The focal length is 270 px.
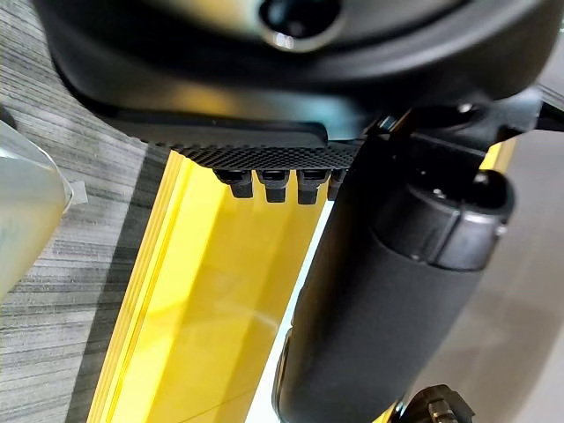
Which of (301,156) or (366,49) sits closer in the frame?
(366,49)

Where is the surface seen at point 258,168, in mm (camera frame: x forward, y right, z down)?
(113, -15, -23)

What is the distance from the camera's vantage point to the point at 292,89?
1.99 inches

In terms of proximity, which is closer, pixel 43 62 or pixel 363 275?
pixel 363 275

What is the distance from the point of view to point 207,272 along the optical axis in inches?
21.10

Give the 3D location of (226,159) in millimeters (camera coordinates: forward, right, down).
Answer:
(101, -26, -24)

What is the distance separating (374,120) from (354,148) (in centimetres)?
2.7

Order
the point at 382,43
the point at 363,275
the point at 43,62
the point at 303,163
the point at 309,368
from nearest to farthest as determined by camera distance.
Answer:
the point at 382,43 → the point at 363,275 → the point at 309,368 → the point at 303,163 → the point at 43,62

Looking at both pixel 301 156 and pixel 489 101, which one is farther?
pixel 301 156

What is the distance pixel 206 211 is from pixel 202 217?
0.01 meters

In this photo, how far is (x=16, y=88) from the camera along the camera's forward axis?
0.39 metres

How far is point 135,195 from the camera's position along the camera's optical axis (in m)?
0.57

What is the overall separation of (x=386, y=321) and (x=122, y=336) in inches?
20.43

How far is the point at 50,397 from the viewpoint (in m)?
0.56

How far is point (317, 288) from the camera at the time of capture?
0.252ft

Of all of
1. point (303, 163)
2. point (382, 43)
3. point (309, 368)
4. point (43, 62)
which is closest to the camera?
point (382, 43)

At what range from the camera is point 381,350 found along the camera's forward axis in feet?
0.24

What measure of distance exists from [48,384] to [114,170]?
470 millimetres

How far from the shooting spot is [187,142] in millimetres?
73

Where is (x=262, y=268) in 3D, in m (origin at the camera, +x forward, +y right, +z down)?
(0.673, -0.081, 0.114)

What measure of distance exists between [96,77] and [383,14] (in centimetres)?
5.2

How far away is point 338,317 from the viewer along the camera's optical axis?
0.07 meters

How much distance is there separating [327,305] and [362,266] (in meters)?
0.02
